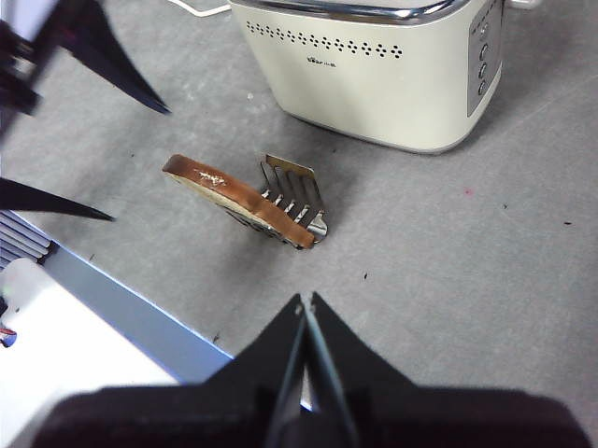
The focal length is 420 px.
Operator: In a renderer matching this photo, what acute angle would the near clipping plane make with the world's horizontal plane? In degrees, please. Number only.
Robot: 35
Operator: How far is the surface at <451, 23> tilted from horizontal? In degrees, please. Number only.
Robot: 90
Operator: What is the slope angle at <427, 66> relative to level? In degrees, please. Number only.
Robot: 87
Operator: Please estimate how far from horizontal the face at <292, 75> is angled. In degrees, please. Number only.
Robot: 88
